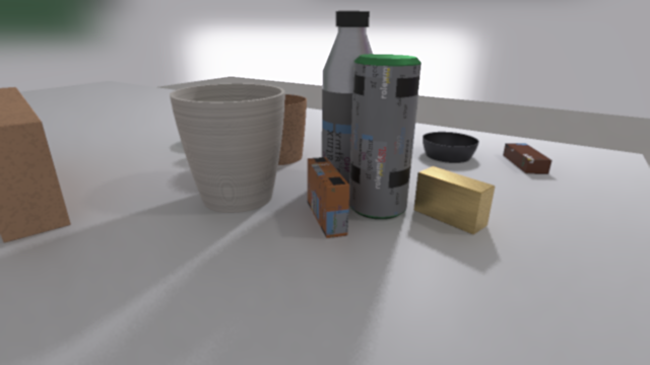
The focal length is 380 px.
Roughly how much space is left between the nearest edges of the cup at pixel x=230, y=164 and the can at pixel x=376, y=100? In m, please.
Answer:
0.06
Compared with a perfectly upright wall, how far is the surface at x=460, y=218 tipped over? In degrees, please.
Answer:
0
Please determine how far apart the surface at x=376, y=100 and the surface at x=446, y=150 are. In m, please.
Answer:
0.20
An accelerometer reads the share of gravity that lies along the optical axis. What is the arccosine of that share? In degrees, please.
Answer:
67
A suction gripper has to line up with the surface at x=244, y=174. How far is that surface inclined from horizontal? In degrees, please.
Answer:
80
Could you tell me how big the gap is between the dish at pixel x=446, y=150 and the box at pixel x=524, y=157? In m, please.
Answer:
0.04
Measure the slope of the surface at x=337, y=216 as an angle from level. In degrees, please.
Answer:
90
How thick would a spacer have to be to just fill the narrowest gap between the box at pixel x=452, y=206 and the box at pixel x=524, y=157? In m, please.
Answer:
0.15
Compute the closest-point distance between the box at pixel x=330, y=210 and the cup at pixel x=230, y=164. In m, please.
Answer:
0.03
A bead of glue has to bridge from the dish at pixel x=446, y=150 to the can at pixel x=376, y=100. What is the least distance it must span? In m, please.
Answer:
0.13
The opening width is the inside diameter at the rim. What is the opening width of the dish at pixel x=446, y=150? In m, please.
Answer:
0.07
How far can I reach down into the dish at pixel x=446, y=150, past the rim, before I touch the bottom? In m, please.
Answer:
0.02
